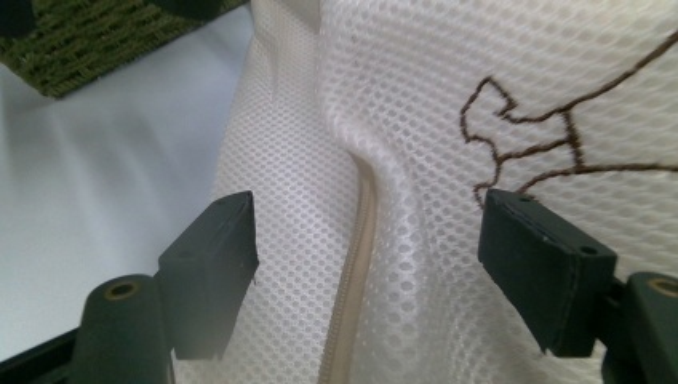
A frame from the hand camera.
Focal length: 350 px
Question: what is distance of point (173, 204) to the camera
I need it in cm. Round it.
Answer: 18 cm

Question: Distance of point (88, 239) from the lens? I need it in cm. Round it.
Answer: 18 cm

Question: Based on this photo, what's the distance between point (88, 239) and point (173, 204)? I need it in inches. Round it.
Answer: 2 in

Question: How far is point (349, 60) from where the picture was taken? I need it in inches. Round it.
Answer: 5 in

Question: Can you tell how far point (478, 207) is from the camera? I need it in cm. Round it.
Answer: 11 cm

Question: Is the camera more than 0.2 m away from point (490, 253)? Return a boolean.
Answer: false

